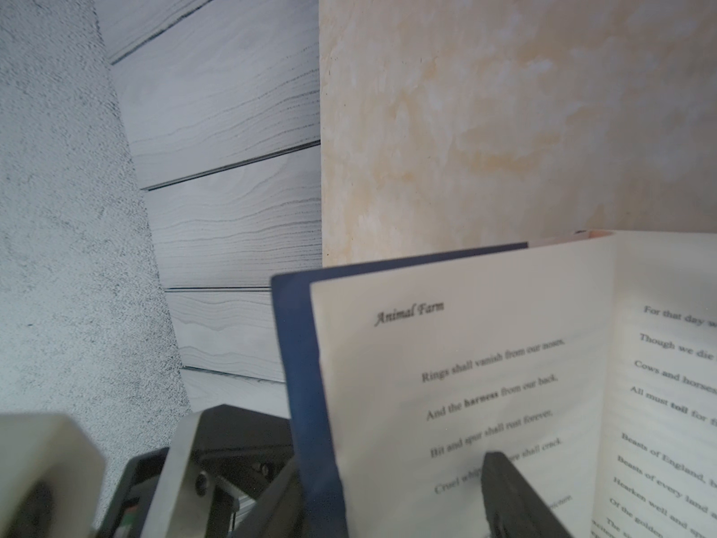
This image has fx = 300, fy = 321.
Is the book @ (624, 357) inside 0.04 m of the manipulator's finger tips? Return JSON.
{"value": false}
